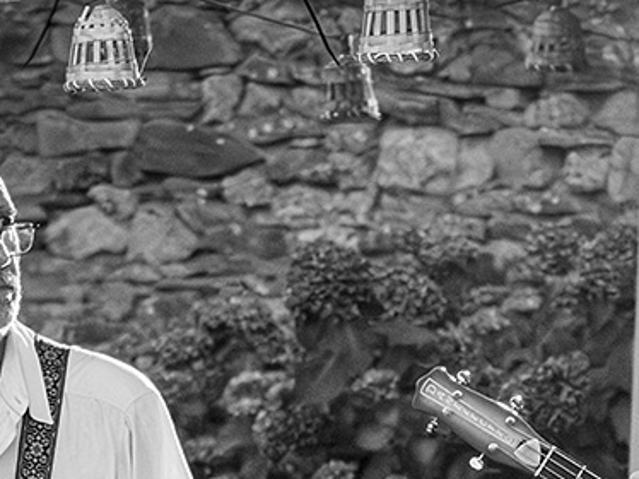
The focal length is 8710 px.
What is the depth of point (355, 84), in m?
13.353
